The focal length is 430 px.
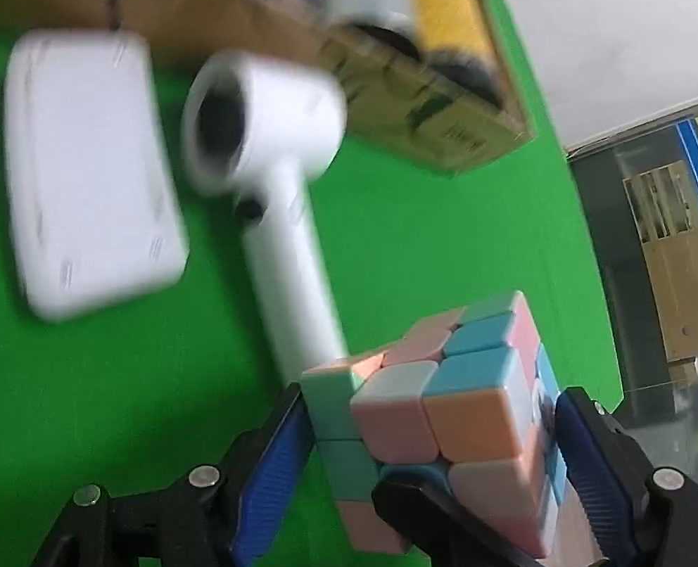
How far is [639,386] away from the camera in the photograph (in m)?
2.04

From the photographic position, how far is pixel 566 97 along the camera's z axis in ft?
5.62

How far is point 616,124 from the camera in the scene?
1.97 metres

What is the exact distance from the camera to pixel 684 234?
1.83 metres

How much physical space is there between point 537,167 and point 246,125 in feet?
1.65

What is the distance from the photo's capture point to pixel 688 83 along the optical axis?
150.2cm

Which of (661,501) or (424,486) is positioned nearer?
(661,501)

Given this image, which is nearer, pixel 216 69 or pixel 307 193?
pixel 216 69

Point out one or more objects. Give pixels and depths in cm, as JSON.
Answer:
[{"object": "cube", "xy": [466, 406], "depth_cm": 8.6}, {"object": "flat white box", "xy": [88, 167], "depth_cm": 13.9}, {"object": "white hair dryer", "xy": [283, 237], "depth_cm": 17.8}]

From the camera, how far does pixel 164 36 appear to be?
15.5 centimetres

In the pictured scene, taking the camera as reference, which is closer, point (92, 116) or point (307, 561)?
point (92, 116)

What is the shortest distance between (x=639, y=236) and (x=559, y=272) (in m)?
2.08

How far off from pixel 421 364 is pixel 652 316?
2511 millimetres

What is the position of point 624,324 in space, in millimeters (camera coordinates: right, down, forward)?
(1564, 249, 2119)

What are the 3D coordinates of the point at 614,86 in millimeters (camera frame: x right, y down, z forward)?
(1209, -945, 1603)

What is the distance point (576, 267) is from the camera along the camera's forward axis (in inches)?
21.95

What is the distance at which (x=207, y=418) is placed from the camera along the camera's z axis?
0.17 metres

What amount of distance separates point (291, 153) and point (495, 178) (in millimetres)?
316
